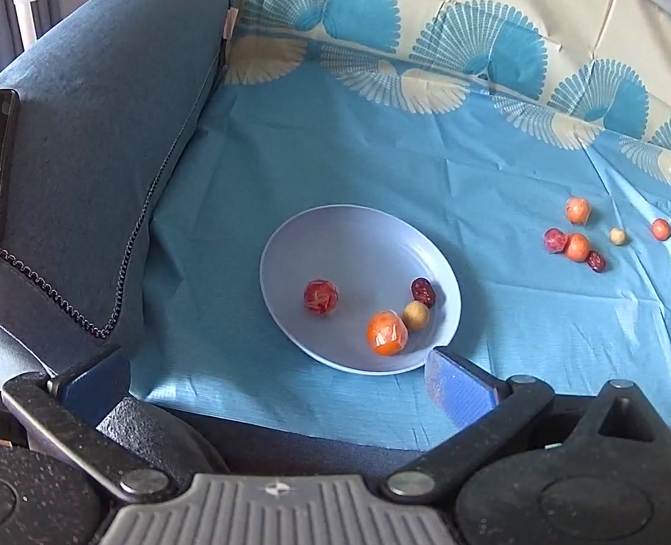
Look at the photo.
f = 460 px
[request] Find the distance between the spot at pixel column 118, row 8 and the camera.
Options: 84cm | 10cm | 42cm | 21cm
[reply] 42cm
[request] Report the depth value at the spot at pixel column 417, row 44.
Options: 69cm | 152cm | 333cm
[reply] 69cm
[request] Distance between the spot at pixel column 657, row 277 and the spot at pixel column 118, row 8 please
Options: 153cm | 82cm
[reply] 82cm
